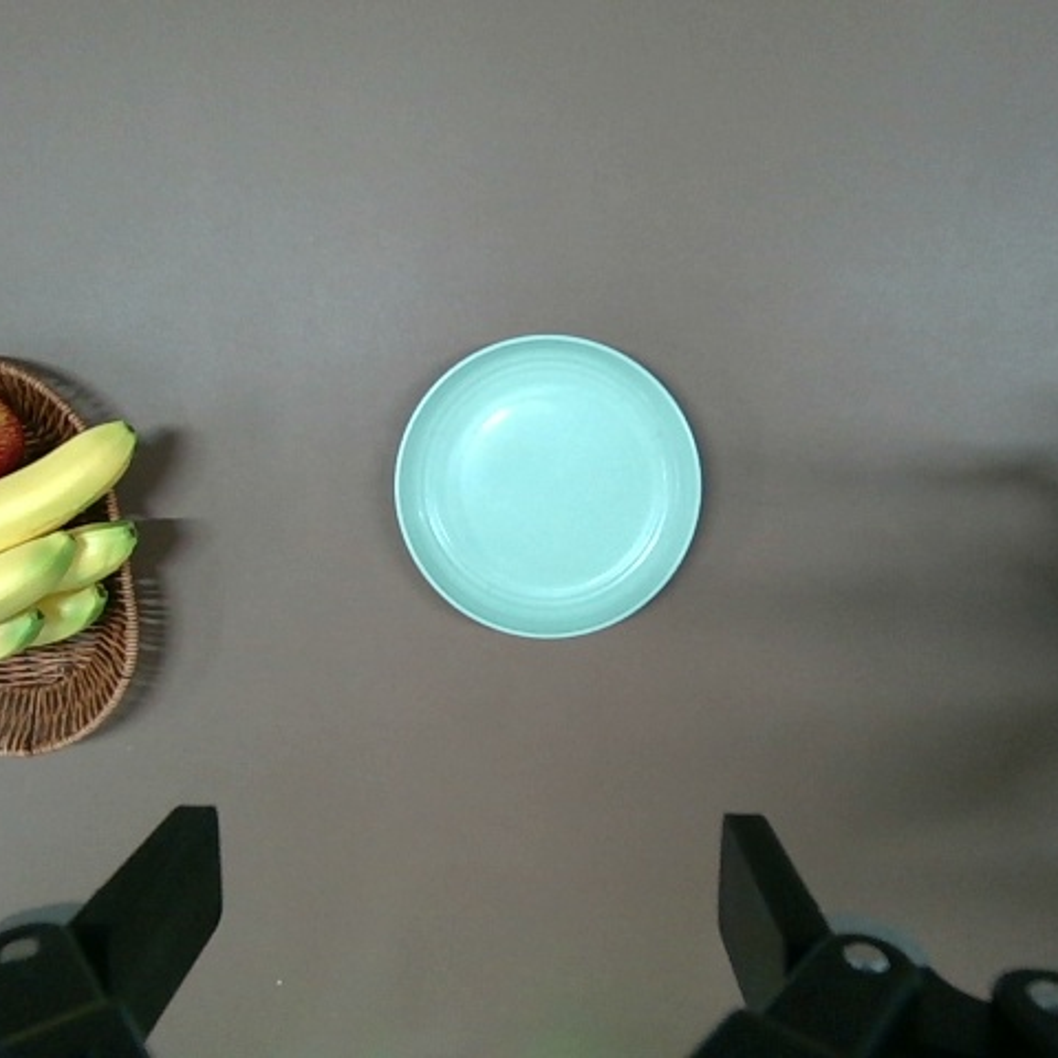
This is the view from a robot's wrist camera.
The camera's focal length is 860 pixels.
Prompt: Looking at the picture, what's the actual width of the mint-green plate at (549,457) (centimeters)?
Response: About 19.8 cm across.

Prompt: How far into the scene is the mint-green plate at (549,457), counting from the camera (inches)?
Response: The depth is 22.5 in.

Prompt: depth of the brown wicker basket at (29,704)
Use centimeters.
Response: 61.4 cm from the camera.

